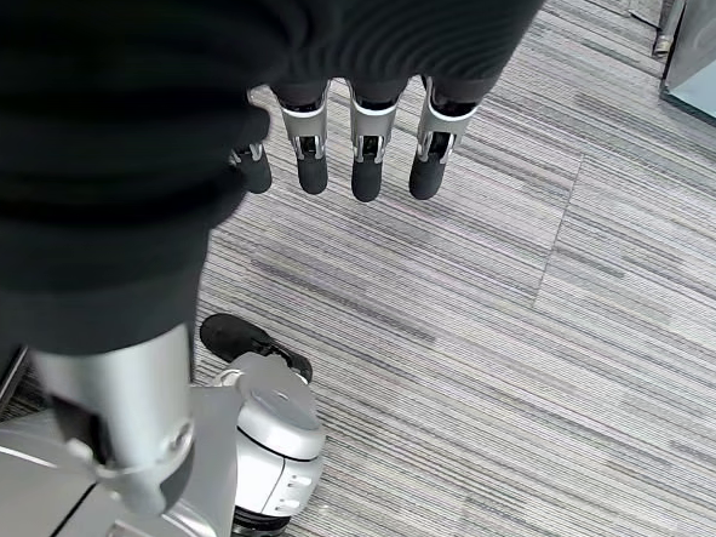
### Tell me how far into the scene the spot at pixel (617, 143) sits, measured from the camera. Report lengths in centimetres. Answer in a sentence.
Along the camera's viewing axis, the spot at pixel (617, 143) is 67.7 centimetres out.

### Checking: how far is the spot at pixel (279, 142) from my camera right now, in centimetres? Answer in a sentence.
The camera sees the spot at pixel (279, 142) at a depth of 61.6 centimetres.

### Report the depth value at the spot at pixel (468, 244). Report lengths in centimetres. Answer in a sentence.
The camera is separated from the spot at pixel (468, 244) by 61.9 centimetres.

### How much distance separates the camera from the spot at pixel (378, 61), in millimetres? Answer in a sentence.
The spot at pixel (378, 61) sits 79 millimetres from the camera.

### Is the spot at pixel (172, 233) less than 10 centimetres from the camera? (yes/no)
yes

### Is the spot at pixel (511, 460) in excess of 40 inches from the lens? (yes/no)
no

